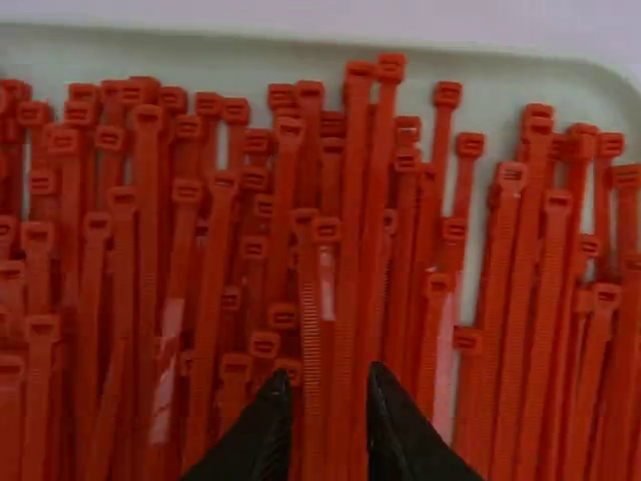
Side offset from my fingertips to the strap located at (x=537, y=127)?
=> 7.0 centimetres right
how far ahead of the gripper tips is the strap located at (x=537, y=127) along its axis
=> 6.5 centimetres
In this picture, how far from the camera is the pale shallow tray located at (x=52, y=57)?
=> 13.2 centimetres
